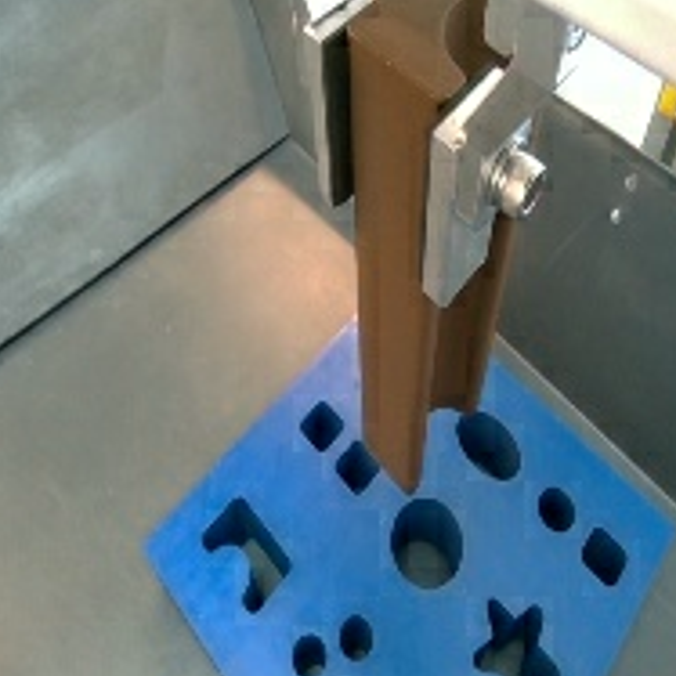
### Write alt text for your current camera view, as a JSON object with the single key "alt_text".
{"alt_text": "A gripper holding a long brown grooved piece above a blue board with variously shaped holes"}

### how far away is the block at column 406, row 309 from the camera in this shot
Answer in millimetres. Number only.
157

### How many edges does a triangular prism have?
Nine edges.

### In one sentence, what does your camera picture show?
It shows metal gripper fingers holding a brown grooved piece over a blue board full of cut-out shapes.

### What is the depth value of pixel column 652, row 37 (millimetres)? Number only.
67

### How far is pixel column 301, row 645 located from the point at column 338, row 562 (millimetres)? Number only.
39

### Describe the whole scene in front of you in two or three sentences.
A long brown piece with a curved groove along one side is held between metal gripper fingers, one of which has a bolt on it. Below it, a blue board with holes of various shapes, including round, squarish and star-like ones, lies on a grey surface. Dark grey panels stand around the work area.

